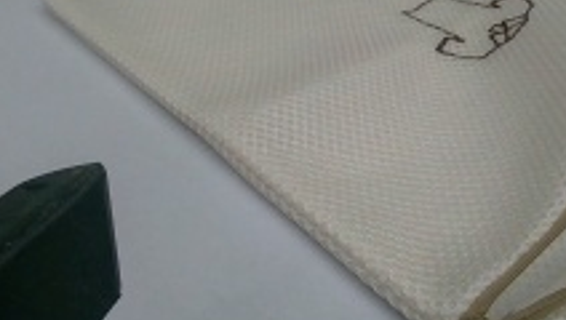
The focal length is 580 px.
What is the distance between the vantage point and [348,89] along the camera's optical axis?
0.26 meters

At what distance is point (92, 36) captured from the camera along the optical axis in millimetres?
301

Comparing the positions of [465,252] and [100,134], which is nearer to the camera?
[465,252]

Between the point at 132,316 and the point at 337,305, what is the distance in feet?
0.21

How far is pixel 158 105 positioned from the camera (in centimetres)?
26.6

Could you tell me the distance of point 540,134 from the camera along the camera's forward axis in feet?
0.70

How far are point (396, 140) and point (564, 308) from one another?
3.64 inches

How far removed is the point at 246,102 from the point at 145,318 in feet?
0.34

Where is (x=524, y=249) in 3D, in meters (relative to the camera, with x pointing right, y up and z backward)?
(0.077, -0.028, -0.177)

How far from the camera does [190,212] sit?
8.51 inches

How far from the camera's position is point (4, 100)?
10.84 inches

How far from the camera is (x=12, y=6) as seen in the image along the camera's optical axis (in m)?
0.34

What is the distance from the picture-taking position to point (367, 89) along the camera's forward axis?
10.02 inches

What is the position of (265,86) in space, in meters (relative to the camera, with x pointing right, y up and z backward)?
(-0.007, 0.033, -0.260)

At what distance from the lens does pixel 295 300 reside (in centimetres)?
18.5

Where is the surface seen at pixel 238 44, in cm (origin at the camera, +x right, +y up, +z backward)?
(-2.1, 5.7, -29.0)

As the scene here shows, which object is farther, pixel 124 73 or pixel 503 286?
pixel 124 73

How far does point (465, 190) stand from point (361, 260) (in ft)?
0.17

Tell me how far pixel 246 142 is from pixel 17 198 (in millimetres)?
148

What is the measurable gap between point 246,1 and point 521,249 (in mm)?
209
